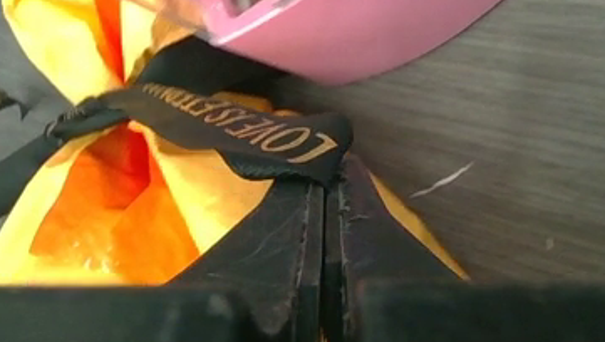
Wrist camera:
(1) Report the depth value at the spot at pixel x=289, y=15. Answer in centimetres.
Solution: ~21.3 cm
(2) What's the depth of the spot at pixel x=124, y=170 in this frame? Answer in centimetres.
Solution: ~26.1 cm
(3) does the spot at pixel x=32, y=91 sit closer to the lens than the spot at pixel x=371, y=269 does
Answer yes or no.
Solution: no
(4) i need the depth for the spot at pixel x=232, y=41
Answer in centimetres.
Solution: ~22.3 cm
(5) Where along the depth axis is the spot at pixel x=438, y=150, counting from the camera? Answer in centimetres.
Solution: ~25.1 cm
